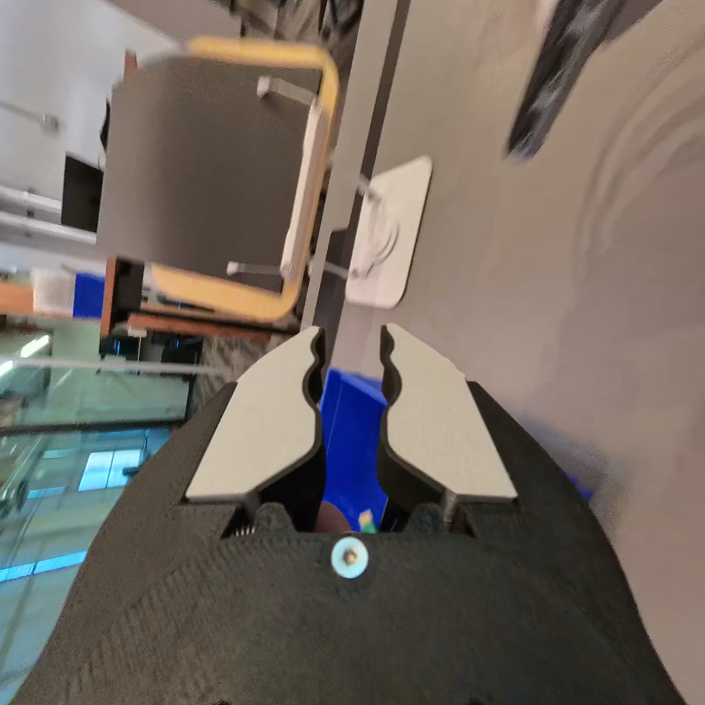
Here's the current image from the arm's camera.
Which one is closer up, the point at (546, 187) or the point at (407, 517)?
The point at (546, 187)
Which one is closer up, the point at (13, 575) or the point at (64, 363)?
The point at (64, 363)
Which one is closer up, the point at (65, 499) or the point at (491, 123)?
The point at (491, 123)
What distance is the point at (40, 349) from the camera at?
About 14.9 feet
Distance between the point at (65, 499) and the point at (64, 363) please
About 10.3 feet
